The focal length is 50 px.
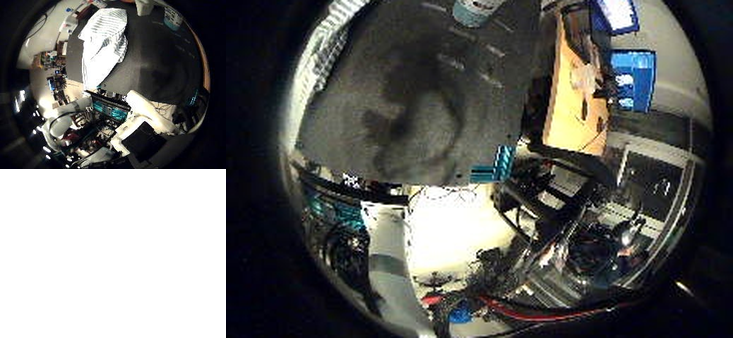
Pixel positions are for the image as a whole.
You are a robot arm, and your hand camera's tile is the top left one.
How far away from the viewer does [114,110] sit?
1.241 feet

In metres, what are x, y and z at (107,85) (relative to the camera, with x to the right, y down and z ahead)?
(-0.027, 0.011, 0.254)

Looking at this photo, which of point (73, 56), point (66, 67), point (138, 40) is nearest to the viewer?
point (138, 40)

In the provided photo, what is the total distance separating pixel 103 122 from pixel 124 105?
43.3 centimetres

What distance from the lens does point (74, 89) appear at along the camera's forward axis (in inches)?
91.22

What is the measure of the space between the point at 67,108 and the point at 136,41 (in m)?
0.555

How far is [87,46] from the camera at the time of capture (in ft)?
0.831

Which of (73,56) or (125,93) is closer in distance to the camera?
(125,93)

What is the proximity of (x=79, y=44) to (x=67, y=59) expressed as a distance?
31.6 cm

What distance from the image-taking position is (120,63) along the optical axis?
0.662 ft

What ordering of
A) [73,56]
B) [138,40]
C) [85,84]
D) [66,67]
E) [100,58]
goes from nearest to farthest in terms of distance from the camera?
[138,40], [100,58], [85,84], [73,56], [66,67]

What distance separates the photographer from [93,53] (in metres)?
0.224

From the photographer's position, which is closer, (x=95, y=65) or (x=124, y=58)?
(x=124, y=58)

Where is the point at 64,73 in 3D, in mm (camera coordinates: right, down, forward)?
(-2619, -534, 2271)

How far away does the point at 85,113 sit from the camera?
2.096 meters

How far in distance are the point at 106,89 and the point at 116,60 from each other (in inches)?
5.83

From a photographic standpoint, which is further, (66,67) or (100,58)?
(66,67)

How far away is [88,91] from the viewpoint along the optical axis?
19.47 inches

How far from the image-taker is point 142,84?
0.175 metres

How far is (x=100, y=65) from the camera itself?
0.739 ft

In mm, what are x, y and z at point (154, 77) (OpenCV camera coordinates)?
(141, -21, 149)

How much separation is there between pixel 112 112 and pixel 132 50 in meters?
0.415

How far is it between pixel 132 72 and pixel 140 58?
0.188ft
